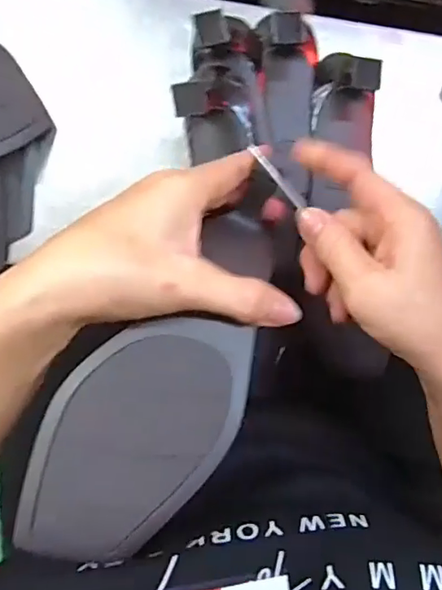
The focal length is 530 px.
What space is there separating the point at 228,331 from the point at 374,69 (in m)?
0.201

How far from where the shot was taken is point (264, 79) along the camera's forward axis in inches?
15.05

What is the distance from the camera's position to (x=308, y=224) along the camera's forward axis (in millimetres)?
296

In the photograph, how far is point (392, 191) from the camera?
27.8 cm

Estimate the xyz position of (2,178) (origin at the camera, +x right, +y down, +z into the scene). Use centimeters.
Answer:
(-13.9, -7.7, 39.9)

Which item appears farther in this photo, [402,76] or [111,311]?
[402,76]

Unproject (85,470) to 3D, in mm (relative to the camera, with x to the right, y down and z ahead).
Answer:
(-60, 83, 266)

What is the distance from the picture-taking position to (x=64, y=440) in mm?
268

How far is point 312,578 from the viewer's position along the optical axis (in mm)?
224

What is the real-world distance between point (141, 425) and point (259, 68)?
0.844 ft

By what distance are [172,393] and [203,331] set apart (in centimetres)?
3.4

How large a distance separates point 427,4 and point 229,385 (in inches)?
13.08

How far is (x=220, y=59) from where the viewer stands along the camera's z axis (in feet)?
1.227

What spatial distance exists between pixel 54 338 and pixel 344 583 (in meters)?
0.175

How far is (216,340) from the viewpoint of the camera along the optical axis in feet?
0.904

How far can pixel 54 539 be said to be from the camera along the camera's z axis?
258mm

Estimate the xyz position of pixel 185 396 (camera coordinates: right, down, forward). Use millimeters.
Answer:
(-15, 51, 273)

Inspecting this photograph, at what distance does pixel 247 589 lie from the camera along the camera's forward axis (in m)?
0.226

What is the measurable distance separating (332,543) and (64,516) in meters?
0.123
